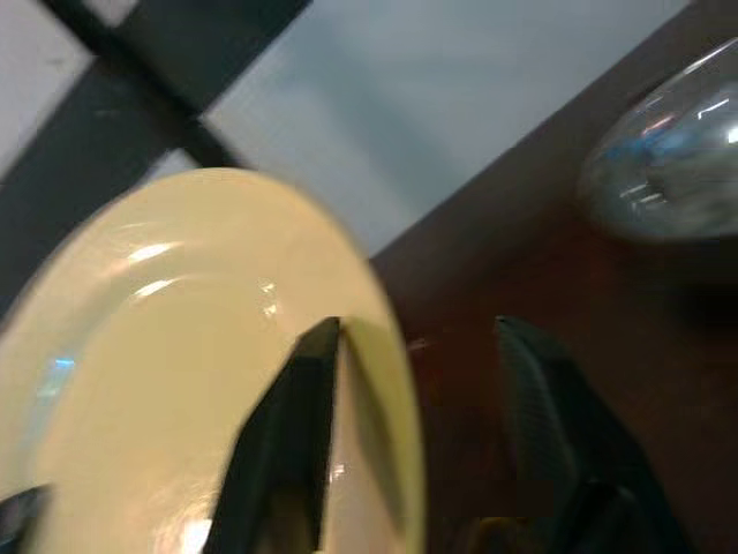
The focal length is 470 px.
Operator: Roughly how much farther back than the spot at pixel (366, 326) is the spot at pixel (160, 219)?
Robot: 4.7 centimeters
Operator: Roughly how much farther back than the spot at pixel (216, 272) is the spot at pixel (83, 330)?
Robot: 2.9 centimeters
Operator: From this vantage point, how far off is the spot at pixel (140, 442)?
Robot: 14.5 centimeters
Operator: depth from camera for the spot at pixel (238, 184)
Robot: 14.1 centimeters
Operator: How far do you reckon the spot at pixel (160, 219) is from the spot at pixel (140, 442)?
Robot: 7.2 centimeters
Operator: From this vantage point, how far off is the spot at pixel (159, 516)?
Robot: 13.6 centimeters
